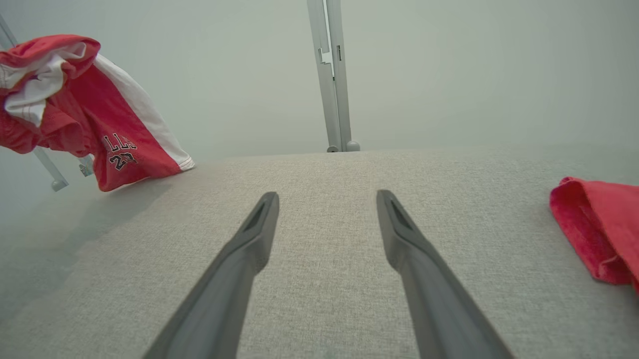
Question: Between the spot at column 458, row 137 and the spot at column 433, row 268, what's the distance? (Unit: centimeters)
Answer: Roughly 72.2 centimetres in a straight line.

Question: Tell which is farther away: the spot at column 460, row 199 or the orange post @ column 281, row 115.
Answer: I'd need a view that shows the orange post, and this one doesn't.

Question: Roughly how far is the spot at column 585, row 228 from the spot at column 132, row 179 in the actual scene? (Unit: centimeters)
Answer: That's roughly 58.6 centimetres.

